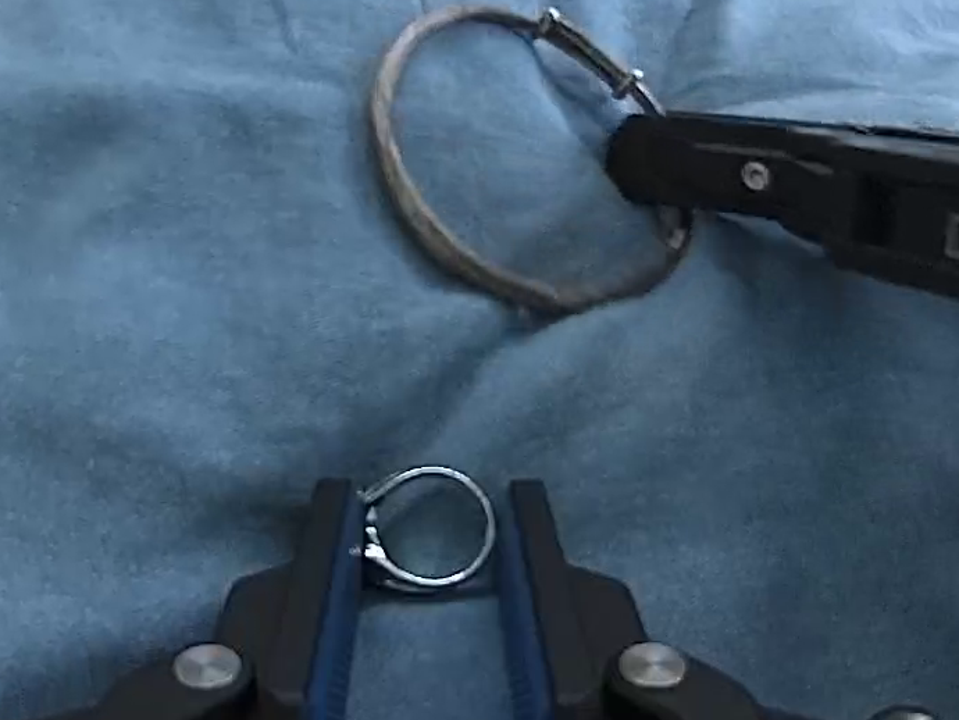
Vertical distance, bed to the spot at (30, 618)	0mm
